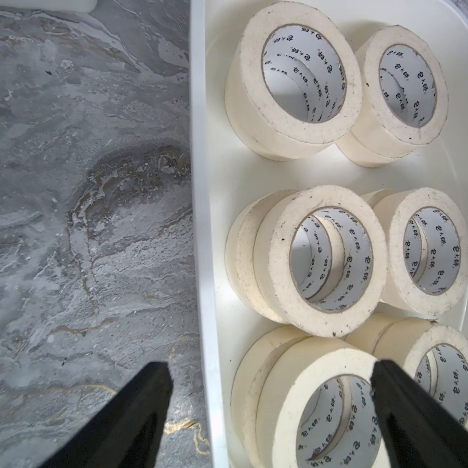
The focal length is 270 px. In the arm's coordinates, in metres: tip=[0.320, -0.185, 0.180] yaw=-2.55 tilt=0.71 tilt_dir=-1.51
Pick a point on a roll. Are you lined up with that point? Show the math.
Roll: at (280, 266)
Going straight down, the gripper lands at: (221, 329)
Gap right in the picture ≈ 0.043 m
Gap up in the picture ≈ 0.035 m
Picture right, in the arm's axes = (cos(yaw), sin(yaw)) = (cos(-2.55), sin(-2.55)) = (-0.830, -0.558)
Picture up, in the arm's axes = (-sin(yaw), cos(yaw)) = (0.558, -0.830)
Move = gap right · picture right + gap up · picture up = 0.043 · (-0.830, -0.558) + 0.035 · (0.558, -0.830) = (-0.016, -0.053) m
Goal = tip + move = (0.320, -0.185) + (-0.016, -0.053) = (0.304, -0.238) m
Length of the move = √((-0.016)² + (-0.053)²) = 0.055 m
Lined up (within 0.02 m)? 0.055 ≥ 0.02, so no
